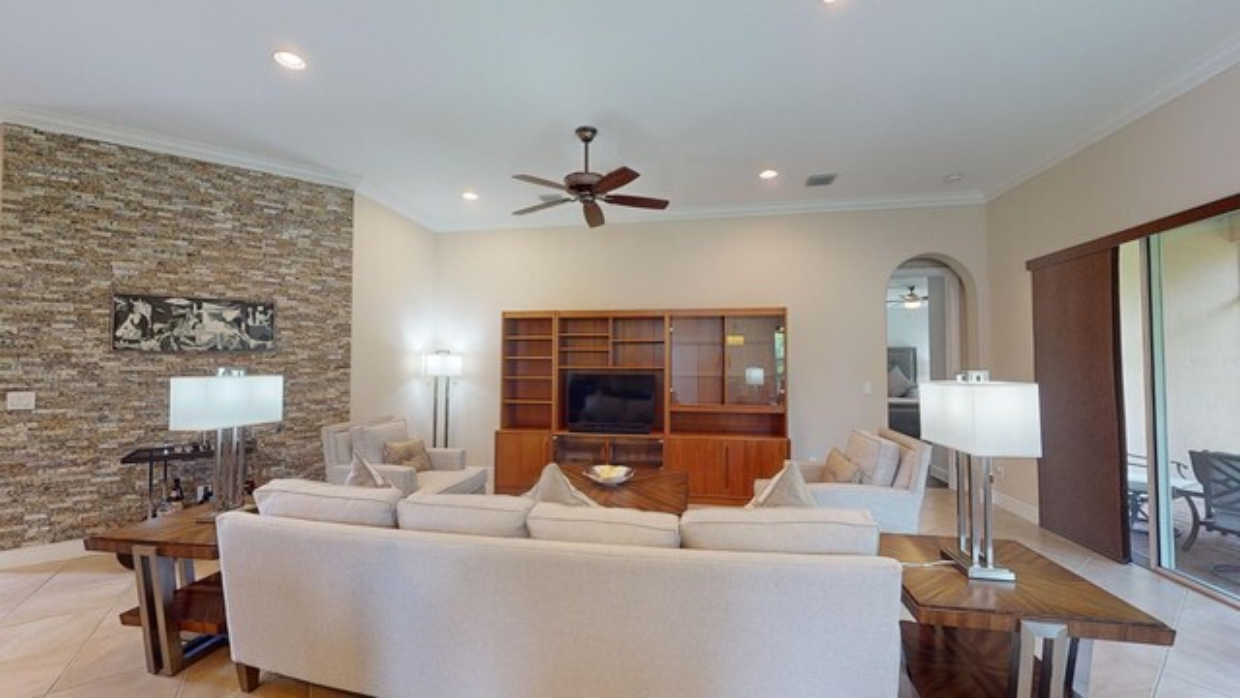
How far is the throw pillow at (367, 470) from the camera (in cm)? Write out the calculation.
Edges: (345, 483), (391, 483)
Physical span ≈ 26.0 cm
Span in the image = 391 − 345 = 46 px
Focal length ≈ 490 px
Depth = focal length × physical span / span in the image = 490 × 26.0 / 46 = 277.0 cm
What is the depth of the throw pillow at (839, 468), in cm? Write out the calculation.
Edges: (822, 472), (860, 472)
Physical span ≈ 27.9 cm
Span in the image = 860 − 822 = 38 px
Depth = focal length × physical span / span in the image = 490 × 27.9 / 38 = 359.8 cm
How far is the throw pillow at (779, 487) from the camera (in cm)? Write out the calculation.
Edges: (745, 505), (814, 505)
Physical span ≈ 33.3 cm
Span in the image = 814 − 745 = 69 px
Depth = focal length × physical span / span in the image = 490 × 33.3 / 69 = 236.5 cm
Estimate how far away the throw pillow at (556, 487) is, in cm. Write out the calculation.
Edges: (523, 494), (599, 505)
Physical span ≈ 34.7 cm
Span in the image = √((599 − 523)² + (505 − 494)²) = 77 px
Depth = focal length × physical span / span in the image = 490 × 34.7 / 77 = 220.8 cm
